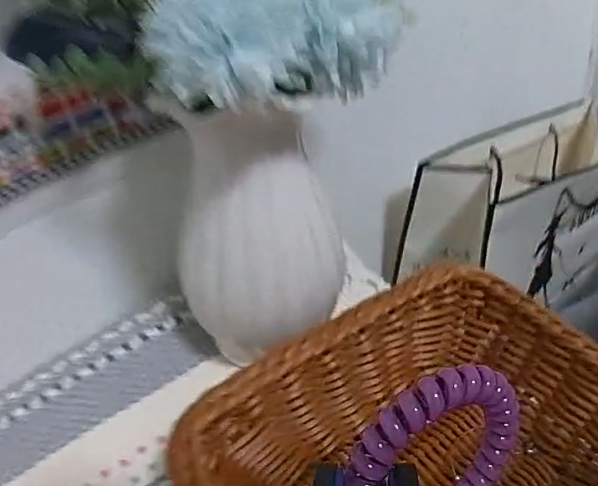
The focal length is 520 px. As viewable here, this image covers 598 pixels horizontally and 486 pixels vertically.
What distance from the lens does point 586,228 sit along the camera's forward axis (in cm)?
53.1

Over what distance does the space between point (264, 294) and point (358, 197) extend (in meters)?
0.204

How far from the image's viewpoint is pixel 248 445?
0.720 ft

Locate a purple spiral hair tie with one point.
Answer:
(449, 430)

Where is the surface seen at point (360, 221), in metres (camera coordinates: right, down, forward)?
(0.054, -0.020, 0.454)

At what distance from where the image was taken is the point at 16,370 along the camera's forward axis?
11.64 inches

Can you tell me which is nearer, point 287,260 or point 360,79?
point 360,79

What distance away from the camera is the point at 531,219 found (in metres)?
0.424

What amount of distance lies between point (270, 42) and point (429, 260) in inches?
13.56

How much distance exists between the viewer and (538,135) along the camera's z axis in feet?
1.713

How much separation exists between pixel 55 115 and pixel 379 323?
208mm

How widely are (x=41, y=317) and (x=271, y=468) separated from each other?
179mm

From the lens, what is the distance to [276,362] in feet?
0.745

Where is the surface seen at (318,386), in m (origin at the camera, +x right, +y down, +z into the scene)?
(0.009, 0.068, 0.239)

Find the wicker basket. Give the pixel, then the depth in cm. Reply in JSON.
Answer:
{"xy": [591, 405], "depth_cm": 21.1}

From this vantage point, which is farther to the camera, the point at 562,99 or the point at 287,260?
the point at 562,99

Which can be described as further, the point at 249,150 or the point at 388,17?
the point at 249,150

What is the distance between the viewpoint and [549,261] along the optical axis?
1.650ft

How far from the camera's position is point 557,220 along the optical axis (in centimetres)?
46.4
